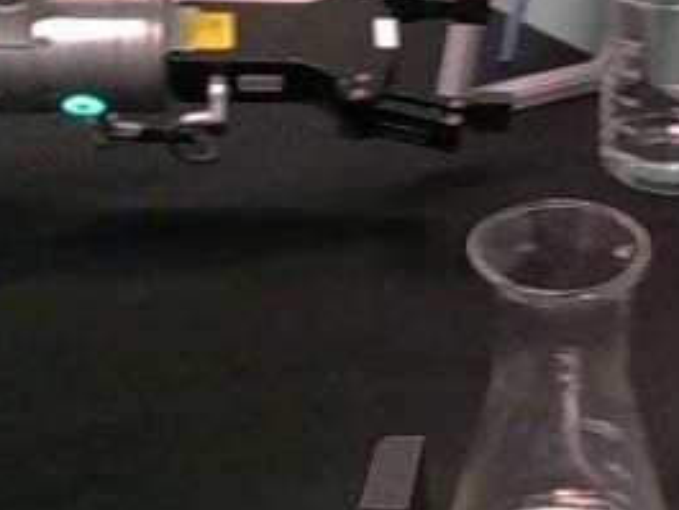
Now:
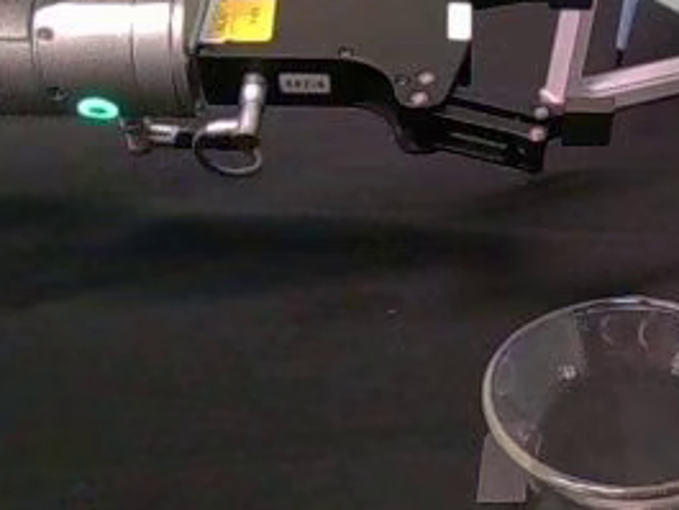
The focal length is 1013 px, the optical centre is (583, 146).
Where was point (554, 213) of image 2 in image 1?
[454, 200]
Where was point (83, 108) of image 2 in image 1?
[68, 105]
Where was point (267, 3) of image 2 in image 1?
[227, 18]
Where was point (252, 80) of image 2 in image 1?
[216, 80]
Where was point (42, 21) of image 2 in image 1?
[39, 32]
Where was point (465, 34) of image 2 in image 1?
[390, 43]
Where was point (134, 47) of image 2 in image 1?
[120, 52]
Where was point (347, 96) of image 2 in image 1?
[295, 93]
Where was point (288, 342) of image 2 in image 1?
[236, 305]
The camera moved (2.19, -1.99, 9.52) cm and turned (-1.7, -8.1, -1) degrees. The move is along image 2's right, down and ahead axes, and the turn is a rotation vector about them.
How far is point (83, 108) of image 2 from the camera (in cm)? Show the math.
In image 1: (68, 105)
Lens distortion: small
Without the rotation = (68, 105) rotated by (1.7, 8.1, 1) degrees = (237, 71)
Parallax in x = 237 − 83 = 154 px
Pixels from centre = 237 − 583 = -346 px
Depth = (focal length × move right − pixels from centre × move ahead) ÷ parallax = (1013 × 2.19 − (-346) × 9.52) ÷ 154 = (2218.47 − (-3293.92)) ÷ 154 = 5512.39 ÷ 154 = 35.8 cm
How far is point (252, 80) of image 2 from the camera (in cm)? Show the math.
In image 1: (216, 80)
Lens distortion: small
Without the rotation = (216, 80) rotated by (1.7, 8.1, 1) degrees = (372, 48)
Parallax in x = 372 − 252 = 120 px
Pixels from centre = 372 − 583 = -211 px
Depth = (focal length × move right − pixels from centre × move ahead) ÷ parallax = (1013 × 2.19 − (-211) × 9.52) ÷ 120 = (2218.47 − (-2008.72)) ÷ 120 = 4227.19 ÷ 120 = 35.2 cm
